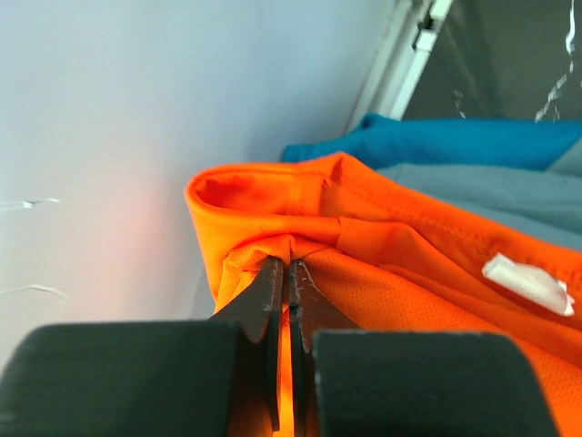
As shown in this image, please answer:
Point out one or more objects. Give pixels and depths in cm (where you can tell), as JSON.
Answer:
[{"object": "white label", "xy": [527, 278], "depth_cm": 11.7}, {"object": "orange shirt", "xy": [382, 274]}, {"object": "grey-blue t-shirt", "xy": [491, 187], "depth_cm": 14.8}]

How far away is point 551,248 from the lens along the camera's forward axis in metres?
0.117

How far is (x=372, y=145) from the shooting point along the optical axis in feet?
0.639

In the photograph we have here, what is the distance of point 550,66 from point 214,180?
16.9 cm

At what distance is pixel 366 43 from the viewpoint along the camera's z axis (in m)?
0.221

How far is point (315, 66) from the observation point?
19.7 cm

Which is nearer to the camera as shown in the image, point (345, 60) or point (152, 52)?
point (152, 52)

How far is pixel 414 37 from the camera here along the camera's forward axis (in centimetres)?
20.9

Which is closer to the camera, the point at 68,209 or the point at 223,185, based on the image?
the point at 68,209

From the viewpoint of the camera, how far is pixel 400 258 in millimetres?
143

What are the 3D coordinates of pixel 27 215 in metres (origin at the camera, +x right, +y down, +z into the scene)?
(-0.089, -0.002, 0.119)

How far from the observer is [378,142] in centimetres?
19.3

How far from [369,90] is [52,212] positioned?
189 mm

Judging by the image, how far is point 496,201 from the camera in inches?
5.67

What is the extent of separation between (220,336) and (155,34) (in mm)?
124

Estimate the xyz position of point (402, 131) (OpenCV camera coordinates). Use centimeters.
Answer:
(5.8, -4.7, 18.6)

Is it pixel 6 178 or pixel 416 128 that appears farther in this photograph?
pixel 416 128

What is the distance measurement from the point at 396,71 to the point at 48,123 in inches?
7.33
